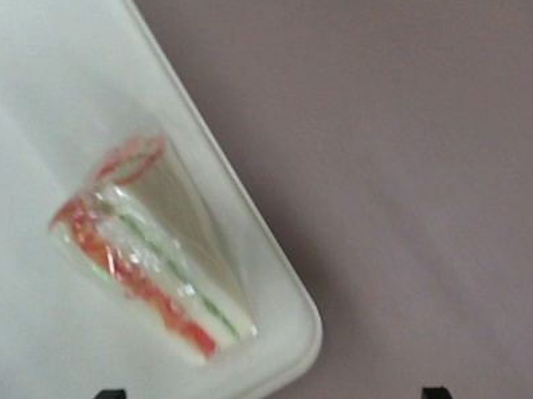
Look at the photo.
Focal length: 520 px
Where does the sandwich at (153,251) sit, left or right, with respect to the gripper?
Left.
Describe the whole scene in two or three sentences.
A sandwich with red and green filling, in clear wrapping, lies on a white tray with a rounded corner. The tray sits on a plain mauve-brown surface, which is empty on the right side of the view. Two small dark tips show at the bottom edge, probably the gripper's fingers.
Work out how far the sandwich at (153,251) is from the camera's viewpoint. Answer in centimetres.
26.3 cm.
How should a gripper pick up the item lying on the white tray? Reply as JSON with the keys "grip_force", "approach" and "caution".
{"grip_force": "gentle", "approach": "from above, closing on opposite sides", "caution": "it looks soft, so avoid squashing it or tearing the clear wrap"}
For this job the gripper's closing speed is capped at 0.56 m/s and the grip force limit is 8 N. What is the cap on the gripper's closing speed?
0.56 m/s
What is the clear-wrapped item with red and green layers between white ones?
A sandwich
